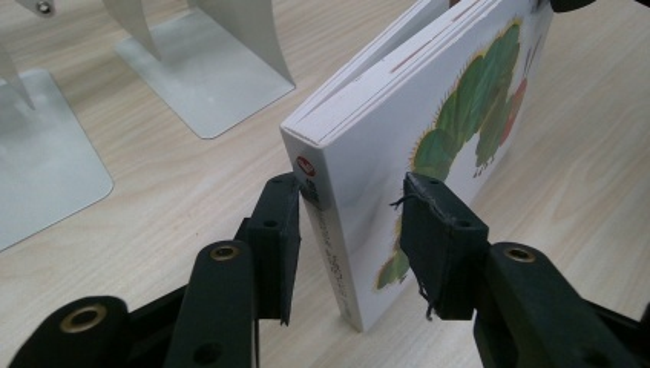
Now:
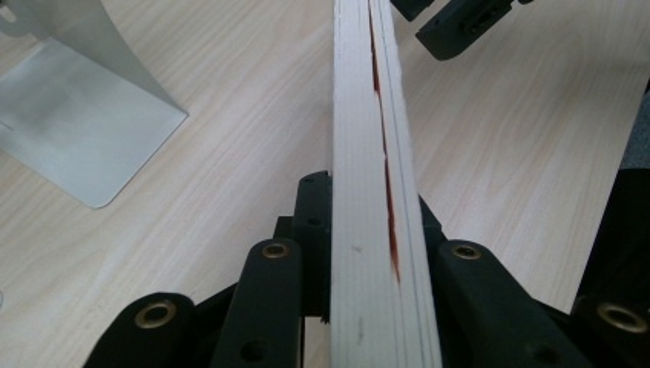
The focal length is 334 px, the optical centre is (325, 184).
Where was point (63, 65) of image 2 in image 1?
[202, 28]
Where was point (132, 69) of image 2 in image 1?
[263, 39]
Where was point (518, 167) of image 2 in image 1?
[587, 202]
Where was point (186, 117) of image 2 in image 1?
[293, 89]
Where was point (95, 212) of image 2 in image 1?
[202, 141]
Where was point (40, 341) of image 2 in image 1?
[135, 228]
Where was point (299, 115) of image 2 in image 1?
hidden
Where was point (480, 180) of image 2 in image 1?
[549, 203]
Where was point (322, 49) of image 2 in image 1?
hidden
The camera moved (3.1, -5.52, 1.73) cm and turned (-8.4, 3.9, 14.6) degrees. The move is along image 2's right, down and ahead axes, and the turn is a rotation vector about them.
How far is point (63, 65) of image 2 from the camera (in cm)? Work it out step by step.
In image 1: (202, 28)
Lens distortion: small
Without the rotation = (202, 28) rotated by (8.4, -3.9, -14.6) degrees = (118, 2)
Disparity in y = 2 - 65 = -63 px
Pixels from centre = 2 - 184 = -182 px
Depth = (focal length * move down - pixels from centre * move ahead) / disparity = (334 * (-5.52) - (-182) * 1.73) / (-63) = (-1843.68 - (-314.86)) / (-63) = -1528.82 / (-63) = 24.3 cm
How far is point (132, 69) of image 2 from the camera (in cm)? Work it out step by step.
In image 1: (263, 39)
Lens distortion: small
Without the rotation = (263, 39) rotated by (8.4, -3.9, -14.6) degrees = (189, -1)
Disparity in y = -1 - 69 = -70 px
Pixels from centre = -1 - 184 = -185 px
Depth = (focal length * move down - pixels from centre * move ahead) / disparity = (334 * (-5.52) - (-185) * 1.73) / (-70) = (-1843.68 - (-320.05)) / (-70) = -1523.63 / (-70) = 21.8 cm
